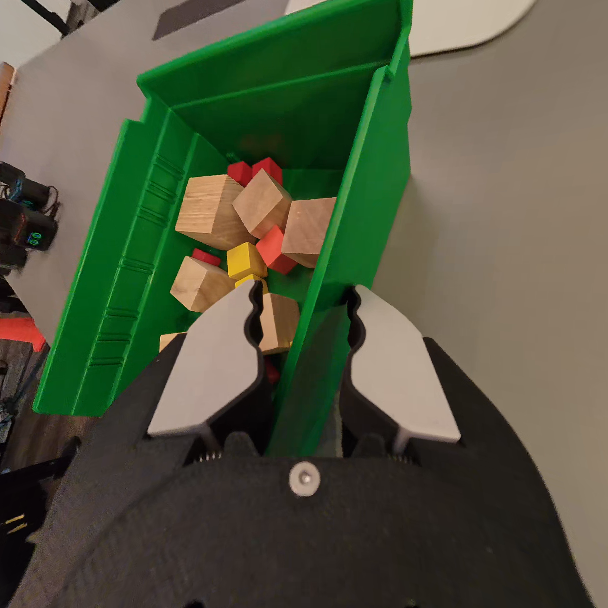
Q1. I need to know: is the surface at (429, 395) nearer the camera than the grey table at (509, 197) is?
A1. yes

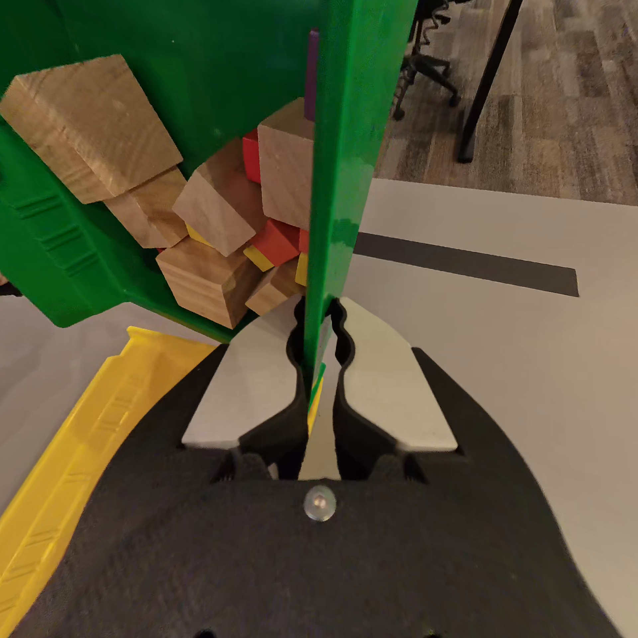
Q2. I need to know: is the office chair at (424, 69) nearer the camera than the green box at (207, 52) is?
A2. no

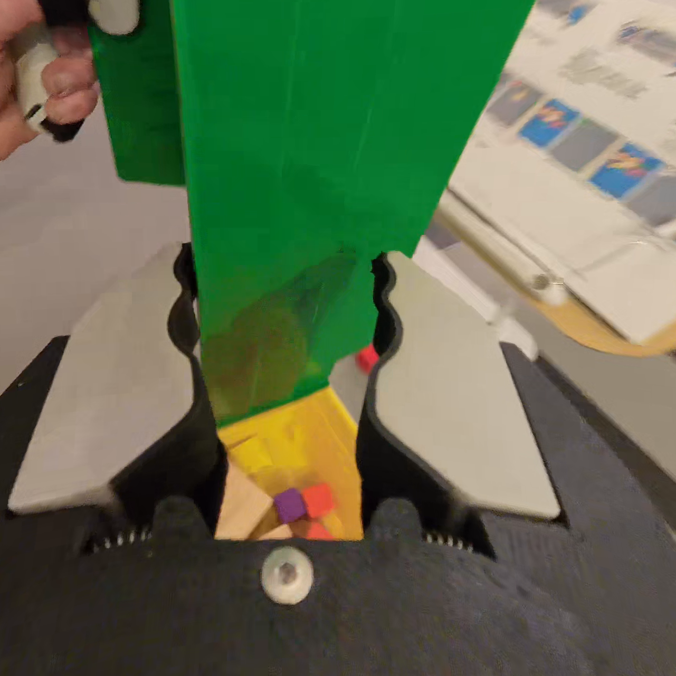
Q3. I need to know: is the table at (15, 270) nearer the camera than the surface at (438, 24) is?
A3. no

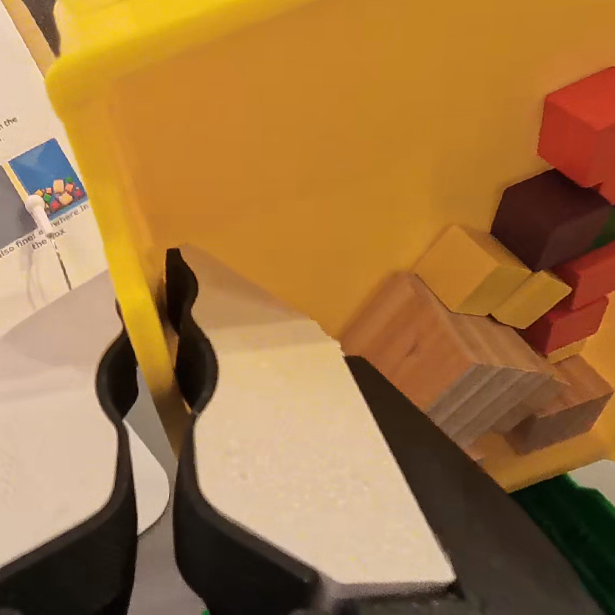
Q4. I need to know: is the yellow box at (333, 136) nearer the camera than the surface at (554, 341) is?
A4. yes

